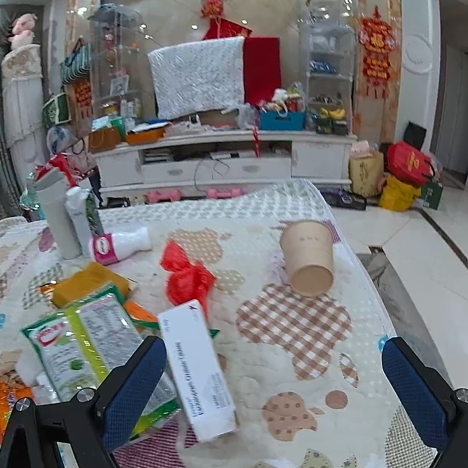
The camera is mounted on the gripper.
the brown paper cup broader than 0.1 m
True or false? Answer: false
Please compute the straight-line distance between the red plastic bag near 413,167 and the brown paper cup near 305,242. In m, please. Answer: I get 1.654 m.
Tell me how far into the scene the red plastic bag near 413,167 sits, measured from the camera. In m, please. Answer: Looks like 1.510 m.
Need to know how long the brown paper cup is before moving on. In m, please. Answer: 0.101 m, roughly.
